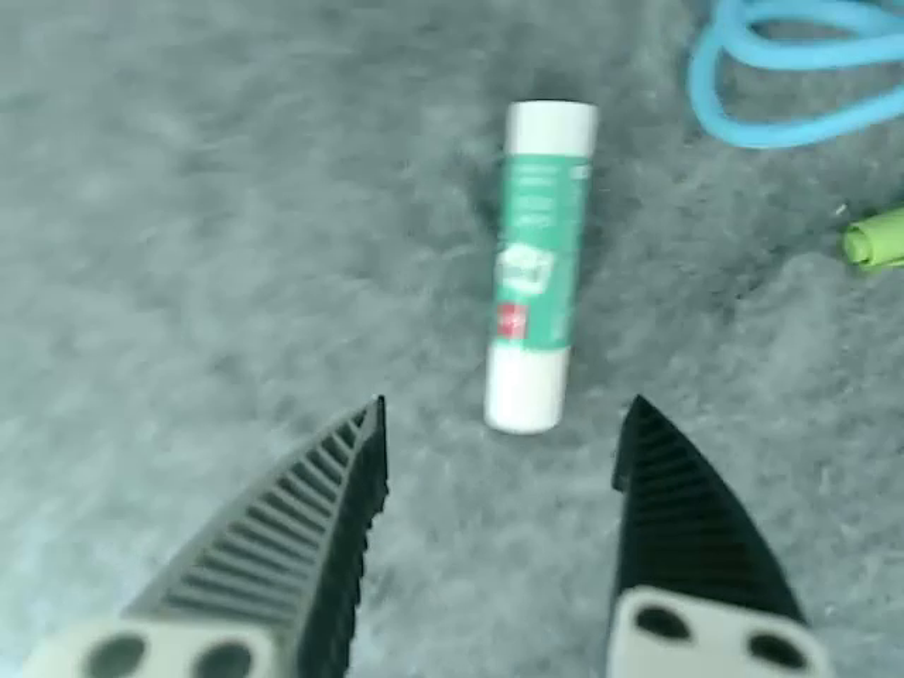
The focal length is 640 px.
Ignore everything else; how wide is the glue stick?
approx. 2.1 centimeters

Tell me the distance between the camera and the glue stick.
approx. 15.9 centimeters

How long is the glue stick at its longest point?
approx. 8.3 centimeters

